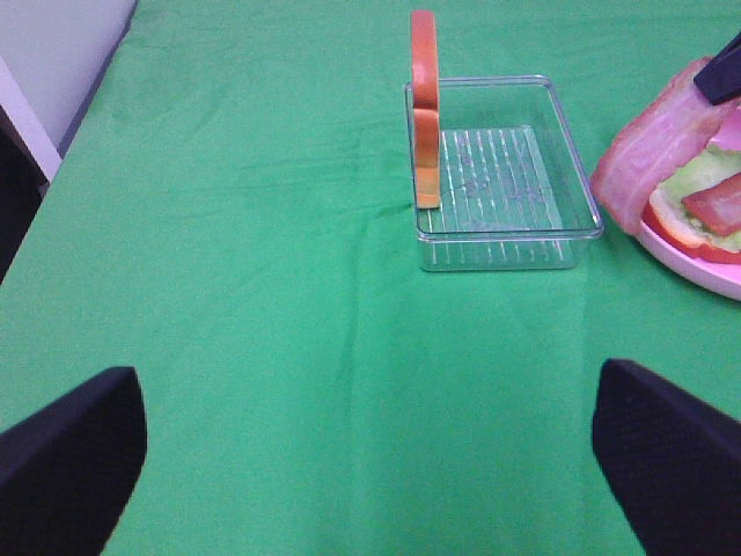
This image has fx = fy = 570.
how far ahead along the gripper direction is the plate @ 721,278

26.3 centimeters

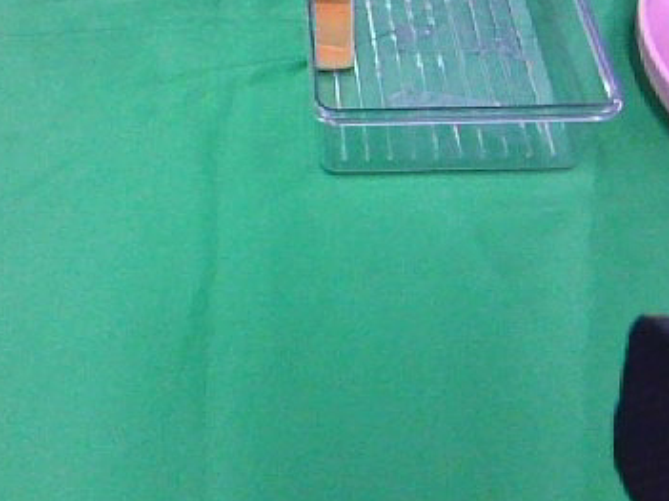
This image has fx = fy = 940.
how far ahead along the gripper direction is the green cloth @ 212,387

22.0 centimeters

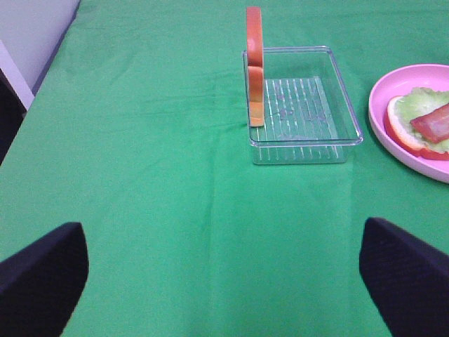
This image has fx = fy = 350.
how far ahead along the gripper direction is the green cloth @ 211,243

22.0 centimeters

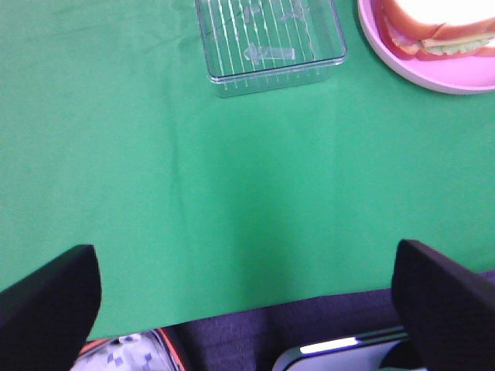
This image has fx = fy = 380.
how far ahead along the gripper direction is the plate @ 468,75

30.6 centimeters

